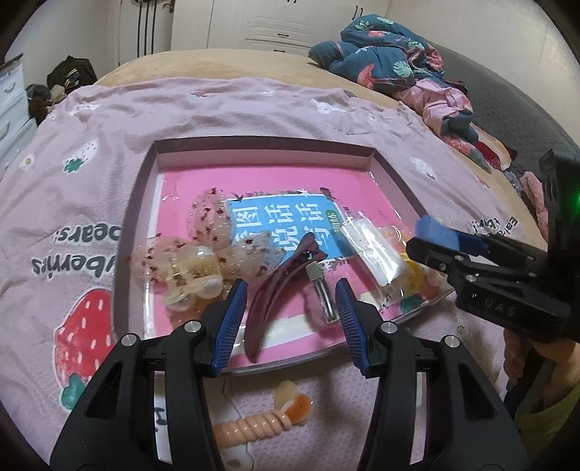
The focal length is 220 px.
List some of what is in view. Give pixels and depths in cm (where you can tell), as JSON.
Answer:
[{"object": "clear bag", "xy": [377, 250]}, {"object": "maroon hair clip", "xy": [276, 290], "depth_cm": 14.8}, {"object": "peach spiral hair tie", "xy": [261, 424]}, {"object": "pink pompom", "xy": [311, 305], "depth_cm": 17.1}, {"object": "shallow tray", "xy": [134, 232], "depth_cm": 14.9}, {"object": "sheer bow", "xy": [192, 268], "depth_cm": 12.3}]

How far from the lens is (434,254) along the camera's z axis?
0.14 metres

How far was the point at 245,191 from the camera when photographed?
234 millimetres

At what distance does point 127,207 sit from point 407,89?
1.17 m

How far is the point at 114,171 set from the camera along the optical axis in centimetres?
19.3

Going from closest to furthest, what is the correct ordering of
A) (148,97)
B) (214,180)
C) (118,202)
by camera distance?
(118,202)
(214,180)
(148,97)

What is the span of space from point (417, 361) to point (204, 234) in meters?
0.15

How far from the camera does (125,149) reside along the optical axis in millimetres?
221

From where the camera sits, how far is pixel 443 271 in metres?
0.13

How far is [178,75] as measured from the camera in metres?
0.52

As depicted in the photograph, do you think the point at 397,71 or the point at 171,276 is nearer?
the point at 171,276

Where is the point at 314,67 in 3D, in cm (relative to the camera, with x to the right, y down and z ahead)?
(14.1, -91.8, 100.1)

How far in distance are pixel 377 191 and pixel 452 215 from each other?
0.15 m

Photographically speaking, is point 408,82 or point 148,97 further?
point 408,82

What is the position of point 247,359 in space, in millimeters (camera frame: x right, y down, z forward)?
(-28, 87, 131)

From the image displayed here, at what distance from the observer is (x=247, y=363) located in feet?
0.42

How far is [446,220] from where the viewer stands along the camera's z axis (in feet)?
0.94

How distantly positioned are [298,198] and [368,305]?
0.542ft
